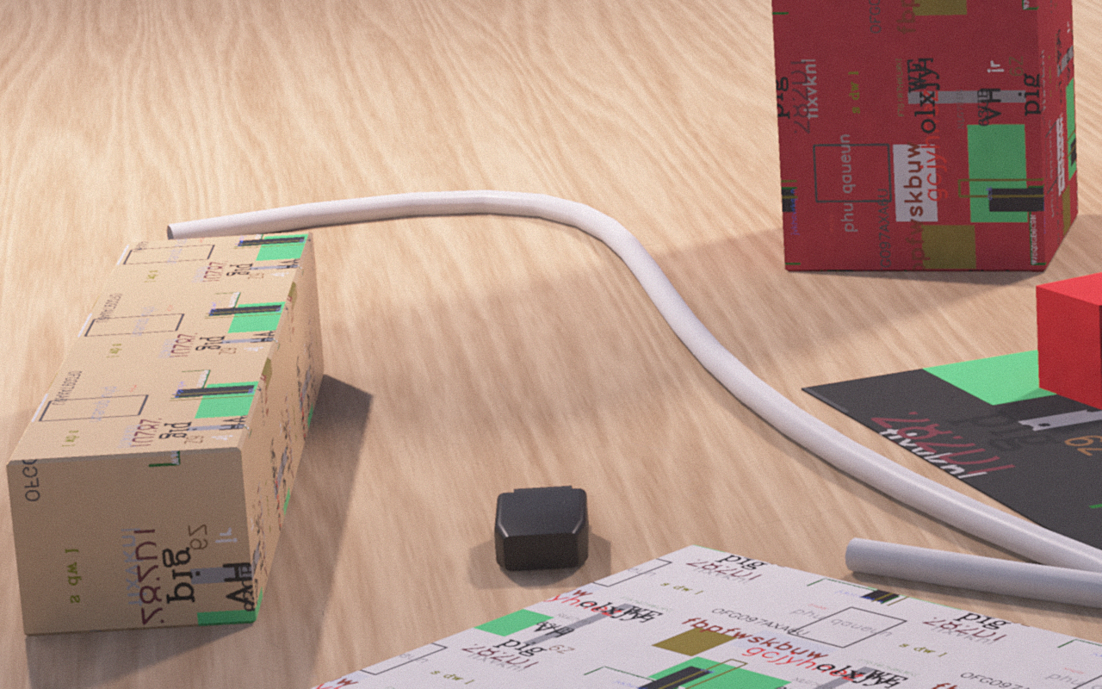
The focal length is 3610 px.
### From where this photo was taken, how far away is the box @ (170, 439)? (Unit: millimeters)
Approximately 717 millimetres.

### How far is pixel (240, 369) from where the picture was taken? (Unit: millimeters)
Approximately 766 millimetres.

### How far from the camera would you say the plug @ (541, 528) is? (Unit: millimeters)
Approximately 736 millimetres.

### which one is more distant pixel (717, 112) or pixel (1004, 63)
Pixel (717, 112).

### is the camera less than 1600 millimetres away from pixel (877, 302)
Answer yes or no.
Yes.

